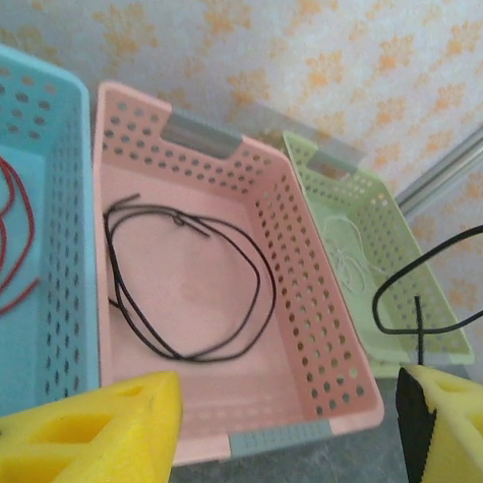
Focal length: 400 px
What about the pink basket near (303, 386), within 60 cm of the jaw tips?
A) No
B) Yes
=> B
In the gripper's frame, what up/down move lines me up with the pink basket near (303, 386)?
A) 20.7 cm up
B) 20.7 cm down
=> B
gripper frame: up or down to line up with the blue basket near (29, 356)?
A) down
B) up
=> A
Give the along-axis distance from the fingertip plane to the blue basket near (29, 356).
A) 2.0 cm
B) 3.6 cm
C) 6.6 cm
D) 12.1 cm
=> D
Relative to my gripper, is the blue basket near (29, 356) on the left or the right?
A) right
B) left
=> B
